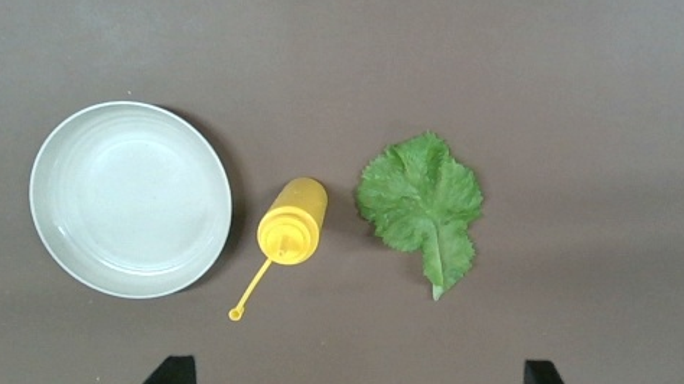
**If I poke the left side of the yellow squeeze bottle @ (290, 225), as seen in the image, does it move closer to the leaf?**
Yes.

**After rotating the picture half a turn, is the leaf on the right or left of the yellow squeeze bottle @ (290, 225)?**
Left.

